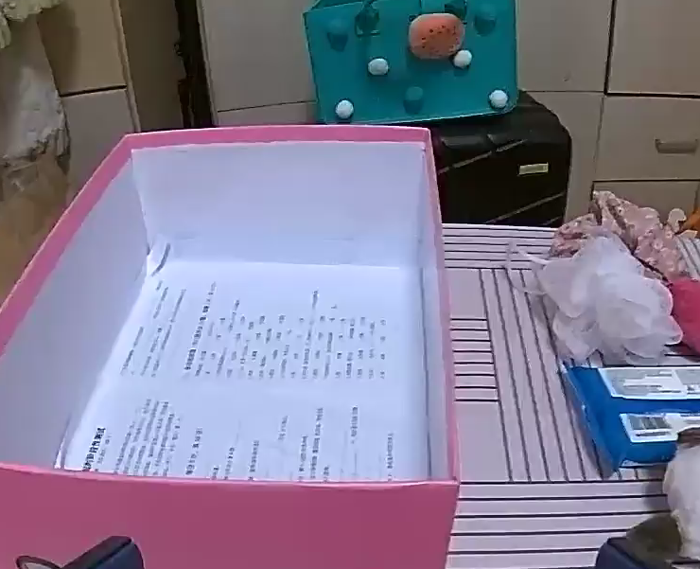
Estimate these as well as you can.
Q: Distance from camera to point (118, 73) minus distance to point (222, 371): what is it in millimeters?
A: 819 mm
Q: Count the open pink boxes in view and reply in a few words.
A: One open box
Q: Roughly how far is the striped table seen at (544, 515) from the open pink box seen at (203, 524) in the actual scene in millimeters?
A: 181 mm
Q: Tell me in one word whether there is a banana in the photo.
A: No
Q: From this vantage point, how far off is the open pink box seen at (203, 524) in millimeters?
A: 235 mm
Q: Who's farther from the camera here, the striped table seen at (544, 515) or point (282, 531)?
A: the striped table seen at (544, 515)
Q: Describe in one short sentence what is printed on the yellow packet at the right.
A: The packet at the right is blue, not yellow, and has white panels with small print on it.
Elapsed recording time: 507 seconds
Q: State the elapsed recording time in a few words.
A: 507 seconds
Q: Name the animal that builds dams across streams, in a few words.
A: The beaver
